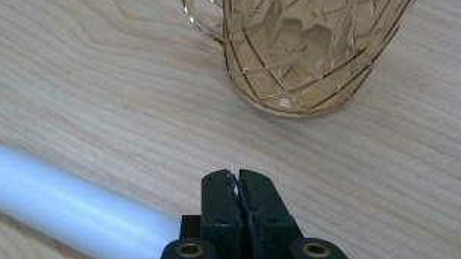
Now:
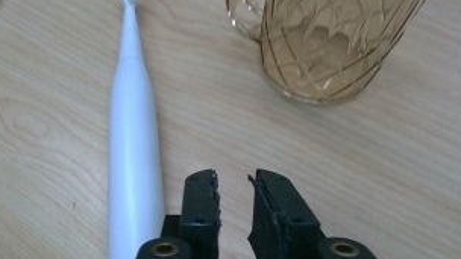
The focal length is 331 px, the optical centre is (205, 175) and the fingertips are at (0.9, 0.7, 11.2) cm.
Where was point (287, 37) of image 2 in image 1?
[250, 38]
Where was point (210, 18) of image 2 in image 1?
[167, 15]
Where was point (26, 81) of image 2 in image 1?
out of view
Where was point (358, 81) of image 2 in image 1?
[344, 88]
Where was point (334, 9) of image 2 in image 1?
out of view
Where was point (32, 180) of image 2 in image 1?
out of view
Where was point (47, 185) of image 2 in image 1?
out of view
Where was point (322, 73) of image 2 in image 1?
[298, 81]
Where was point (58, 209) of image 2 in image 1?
out of view
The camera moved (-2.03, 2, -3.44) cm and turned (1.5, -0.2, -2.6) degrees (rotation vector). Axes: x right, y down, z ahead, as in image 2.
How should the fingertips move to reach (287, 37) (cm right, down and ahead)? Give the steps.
In image 1: (250, 38)
Lens distortion: small
With the camera's turn undone = (250, 38) rotated by (-1.5, 0.2, 2.6) degrees = (257, 50)
Disparity in x = 257 - 287 = -30 px
Pixels from centre = 257 - 205 = 52 px
Depth = (focal length * move right - pixels from centre * move ahead) / disparity = (331 * (-2.03) - 52 * (-3.44)) / (-30) = (-671.93 - (-178.88)) / (-30) = -493.05 / (-30) = 16.4 cm
Right of the camera = (x - centre x) * depth / focal length = (287 - 205) * 16.4 / 331 = 4.1 cm
Down from the camera = (y - centre y) * depth / focal length = (37 - 175) * 16.4 / 331 = -6.8 cm
Offset = (right, down, depth) - fingertips = (4.1, -6.8, 16.4) - (0.9, 0.7, 11.2) = (3.2, -7.5, 5.2) cm
Between the fingers? no
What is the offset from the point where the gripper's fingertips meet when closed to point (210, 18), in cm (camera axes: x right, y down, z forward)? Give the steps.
In image 1: (167, 15)
Lens distortion: small
With the camera's turn undone = (167, 15) rotated by (-1.5, 0.2, 2.6) degrees = (176, 24)
Disparity in x = 176 - 210 = -34 px
Pixels from centre = 176 - 205 = -29 px
Depth = (focal length * move right - pixels from centre * move ahead) / disparity = (331 * (-2.03) - (-29) * (-3.44)) / (-34) = (-671.93 - 99.76) / (-34) = -771.69 / (-34) = 22.7 cm
Right of the camera = (x - centre x) * depth / focal length = (210 - 205) * 22.7 / 331 = 0.3 cm
Down from the camera = (y - centre y) * depth / focal length = (18 - 175) * 22.7 / 331 = -10.8 cm
Offset = (right, down, depth) - fingertips = (0.3, -10.8, 22.7) - (0.9, 0.7, 11.2) = (-0.6, -11.5, 11.5) cm
Between the fingers? no
